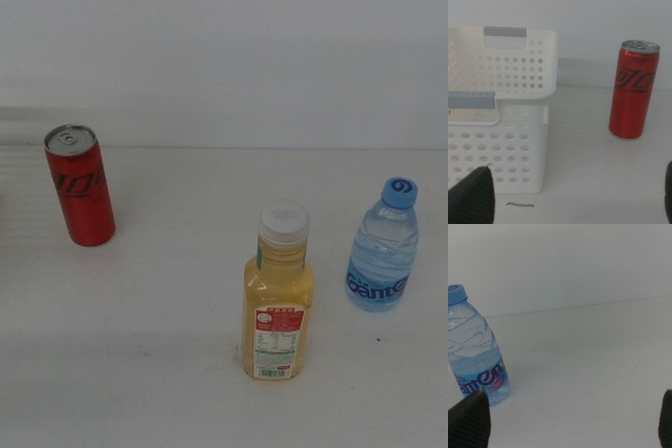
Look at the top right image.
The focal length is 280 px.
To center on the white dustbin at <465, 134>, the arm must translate left.
